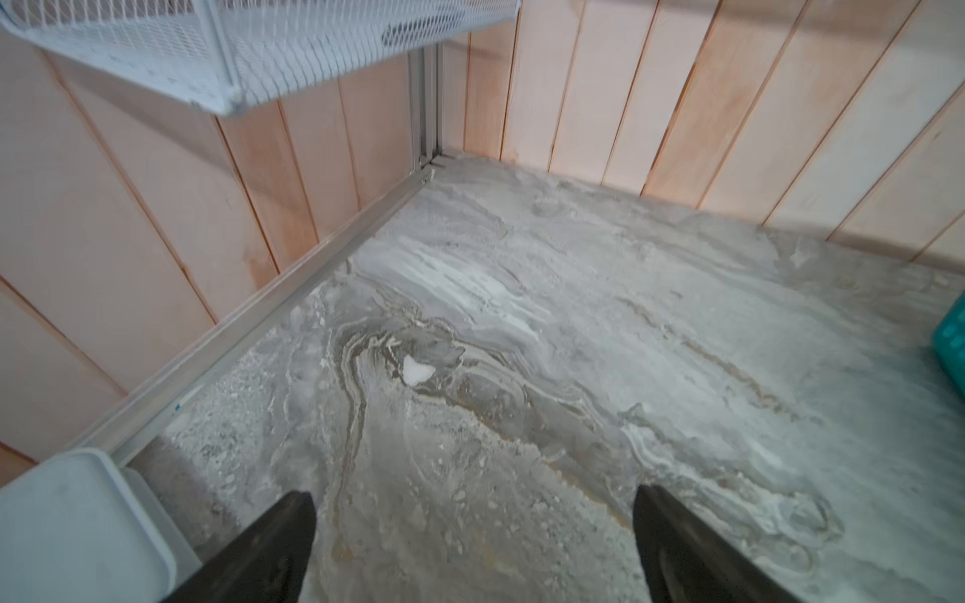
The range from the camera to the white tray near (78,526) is 128 mm.
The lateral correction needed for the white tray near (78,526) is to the left.
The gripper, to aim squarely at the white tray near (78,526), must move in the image down.
